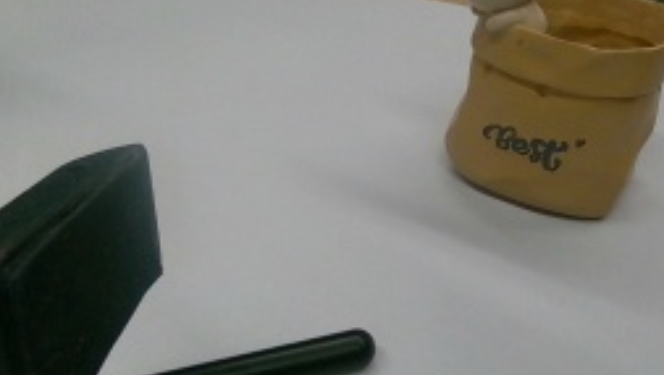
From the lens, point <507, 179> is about 22.7 cm away.
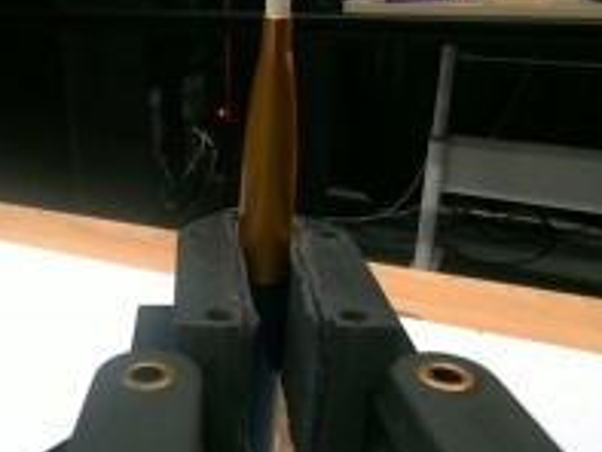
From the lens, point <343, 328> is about 7.8 cm away.
